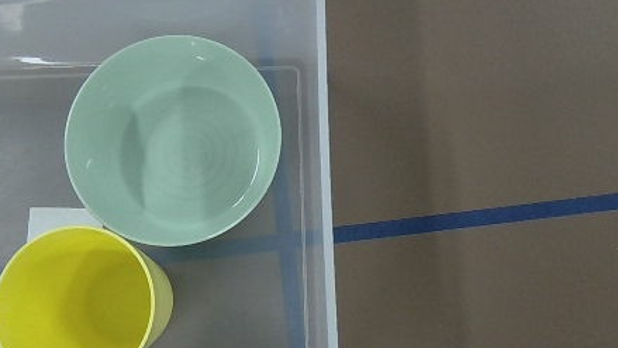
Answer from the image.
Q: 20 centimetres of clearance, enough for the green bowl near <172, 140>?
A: yes
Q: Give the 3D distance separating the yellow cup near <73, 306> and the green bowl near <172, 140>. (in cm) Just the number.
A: 11
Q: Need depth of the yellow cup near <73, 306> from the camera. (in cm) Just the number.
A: 37
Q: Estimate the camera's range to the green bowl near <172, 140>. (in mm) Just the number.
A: 407
